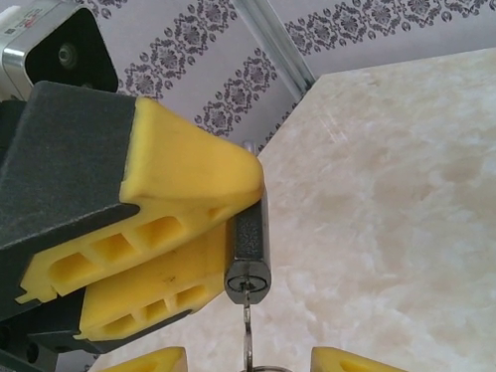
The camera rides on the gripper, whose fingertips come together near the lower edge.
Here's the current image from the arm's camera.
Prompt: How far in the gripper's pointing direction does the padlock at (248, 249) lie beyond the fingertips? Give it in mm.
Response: Approx. 19 millimeters.

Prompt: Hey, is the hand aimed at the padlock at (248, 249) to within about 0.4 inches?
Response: no

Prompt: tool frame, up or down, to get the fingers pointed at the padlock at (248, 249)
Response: Up.

